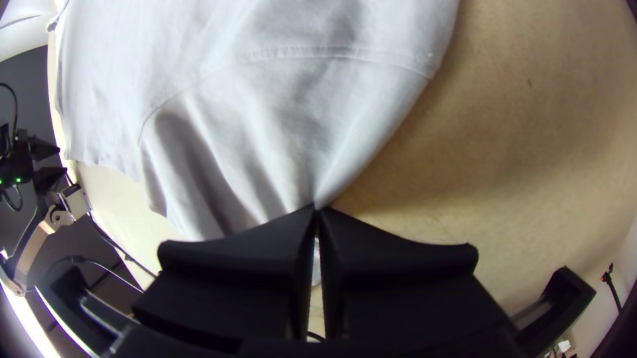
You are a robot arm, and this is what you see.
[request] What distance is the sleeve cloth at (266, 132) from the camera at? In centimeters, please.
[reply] 10.0 centimeters
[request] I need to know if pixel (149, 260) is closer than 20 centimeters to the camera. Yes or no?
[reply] no
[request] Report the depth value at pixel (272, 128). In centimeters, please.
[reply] 9.9 centimeters
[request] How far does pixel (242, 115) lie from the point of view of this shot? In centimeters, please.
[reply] 10.2 centimeters
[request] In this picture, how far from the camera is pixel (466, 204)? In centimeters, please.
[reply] 9.2 centimeters
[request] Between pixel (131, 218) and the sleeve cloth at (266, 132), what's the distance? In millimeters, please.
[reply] 252 millimeters
